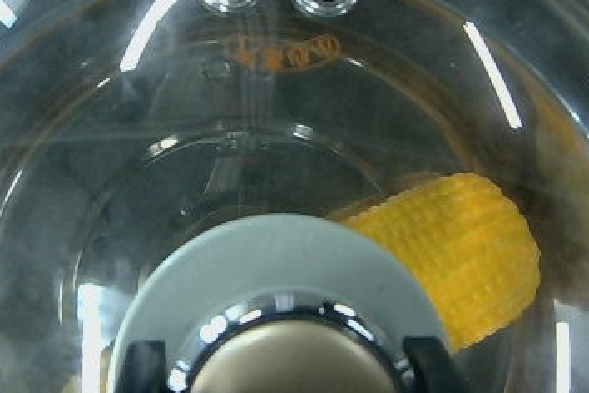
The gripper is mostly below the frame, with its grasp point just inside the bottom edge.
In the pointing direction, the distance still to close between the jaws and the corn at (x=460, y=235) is 7.0 cm.
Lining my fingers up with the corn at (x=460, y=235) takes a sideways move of 5.7 cm to the right.
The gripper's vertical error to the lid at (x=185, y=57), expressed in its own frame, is 6.4 cm up.
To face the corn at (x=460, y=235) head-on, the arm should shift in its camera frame up.
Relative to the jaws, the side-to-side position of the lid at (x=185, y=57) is 2.5 cm to the left.
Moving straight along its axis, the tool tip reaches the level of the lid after 9.1 cm.
